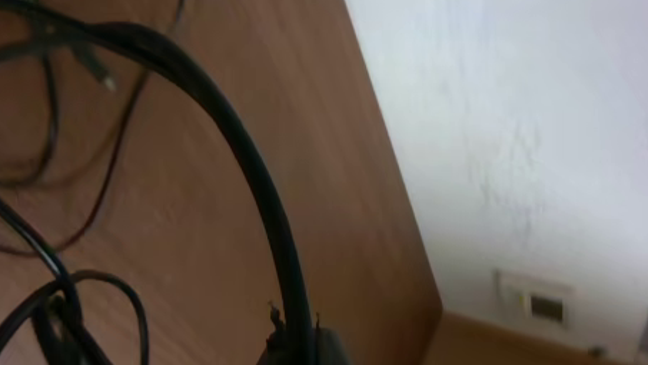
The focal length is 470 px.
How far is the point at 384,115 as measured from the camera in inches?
26.20

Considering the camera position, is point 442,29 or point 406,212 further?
point 406,212

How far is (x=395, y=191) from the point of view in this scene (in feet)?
2.44

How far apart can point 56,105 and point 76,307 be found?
136 millimetres

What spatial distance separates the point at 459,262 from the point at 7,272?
0.76 meters

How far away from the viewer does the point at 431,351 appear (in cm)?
103.0

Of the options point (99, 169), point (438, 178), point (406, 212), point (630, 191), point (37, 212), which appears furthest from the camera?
point (406, 212)

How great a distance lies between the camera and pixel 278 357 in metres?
0.08

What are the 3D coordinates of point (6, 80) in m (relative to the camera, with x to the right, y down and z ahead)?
(-0.185, -0.059, 0.265)

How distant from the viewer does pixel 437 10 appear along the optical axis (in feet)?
1.66

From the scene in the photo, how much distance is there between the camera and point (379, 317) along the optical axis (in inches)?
30.21

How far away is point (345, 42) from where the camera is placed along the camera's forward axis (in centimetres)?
56.0

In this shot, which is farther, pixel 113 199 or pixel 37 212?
pixel 113 199

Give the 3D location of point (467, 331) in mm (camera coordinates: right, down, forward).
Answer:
(319, 332, 1037)

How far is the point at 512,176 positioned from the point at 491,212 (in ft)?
0.32

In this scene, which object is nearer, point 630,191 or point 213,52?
point 213,52

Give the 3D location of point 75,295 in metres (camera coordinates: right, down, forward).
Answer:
(-0.171, 0.078, 0.312)

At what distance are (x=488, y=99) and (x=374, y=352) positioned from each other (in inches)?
17.78

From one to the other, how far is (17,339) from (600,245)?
70.7 centimetres

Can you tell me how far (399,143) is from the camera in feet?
2.30

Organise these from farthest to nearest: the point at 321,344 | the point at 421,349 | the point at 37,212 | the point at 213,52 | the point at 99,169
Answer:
the point at 421,349
the point at 213,52
the point at 99,169
the point at 37,212
the point at 321,344

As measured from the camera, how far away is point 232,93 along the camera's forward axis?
418mm

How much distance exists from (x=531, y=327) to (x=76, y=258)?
0.91m
